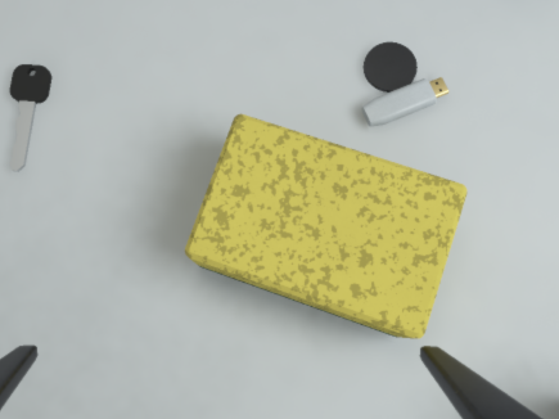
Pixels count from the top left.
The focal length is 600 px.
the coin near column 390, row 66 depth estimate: 27.6 centimeters
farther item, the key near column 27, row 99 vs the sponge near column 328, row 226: the key
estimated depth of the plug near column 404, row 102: 26.8 centimeters
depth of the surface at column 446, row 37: 28.1 centimeters
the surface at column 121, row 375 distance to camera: 25.0 centimeters
